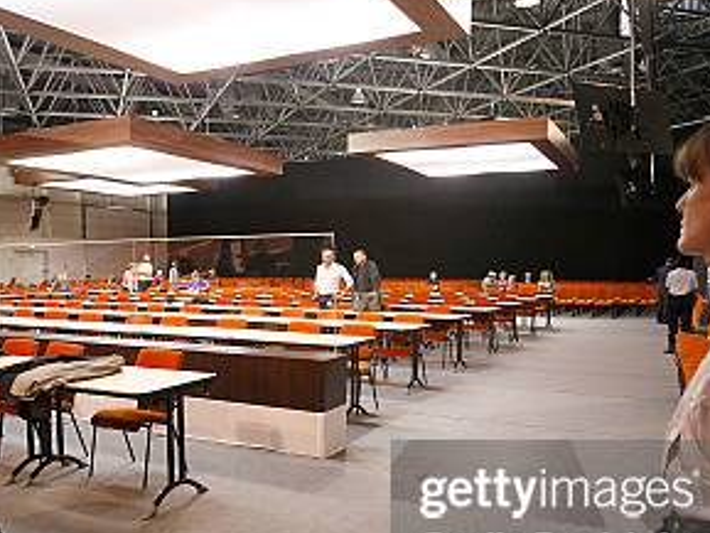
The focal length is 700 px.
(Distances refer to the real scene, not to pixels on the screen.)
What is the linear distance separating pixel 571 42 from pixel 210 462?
13455 millimetres

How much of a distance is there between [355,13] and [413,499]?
324 cm

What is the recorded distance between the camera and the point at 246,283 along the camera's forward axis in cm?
1962

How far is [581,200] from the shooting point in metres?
20.8

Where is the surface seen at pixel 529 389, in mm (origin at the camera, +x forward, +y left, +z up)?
(8334, -1974, -1460)

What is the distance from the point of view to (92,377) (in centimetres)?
452

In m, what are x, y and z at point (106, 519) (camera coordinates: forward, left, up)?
(3.85, 1.48, -1.51)

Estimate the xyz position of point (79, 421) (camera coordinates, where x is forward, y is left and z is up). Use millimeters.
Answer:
(6289, 2658, -1489)

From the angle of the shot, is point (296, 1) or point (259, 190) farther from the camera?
point (259, 190)

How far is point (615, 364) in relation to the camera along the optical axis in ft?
33.8

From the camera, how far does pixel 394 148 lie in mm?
11441

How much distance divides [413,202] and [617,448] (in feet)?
55.0

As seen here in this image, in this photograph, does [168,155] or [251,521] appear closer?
[251,521]

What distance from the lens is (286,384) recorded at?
5.45m

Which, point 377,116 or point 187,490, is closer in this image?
point 187,490

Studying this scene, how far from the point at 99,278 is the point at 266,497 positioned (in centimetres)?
1946

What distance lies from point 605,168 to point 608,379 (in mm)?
3708

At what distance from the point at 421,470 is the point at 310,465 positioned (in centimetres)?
81

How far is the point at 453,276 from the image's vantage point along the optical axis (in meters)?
22.1

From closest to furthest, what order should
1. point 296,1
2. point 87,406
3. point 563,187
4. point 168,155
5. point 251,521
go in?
point 251,521
point 296,1
point 87,406
point 168,155
point 563,187

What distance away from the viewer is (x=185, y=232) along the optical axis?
2583 centimetres

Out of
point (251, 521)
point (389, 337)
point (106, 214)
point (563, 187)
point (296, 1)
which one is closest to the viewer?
point (251, 521)

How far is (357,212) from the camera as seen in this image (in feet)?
75.6
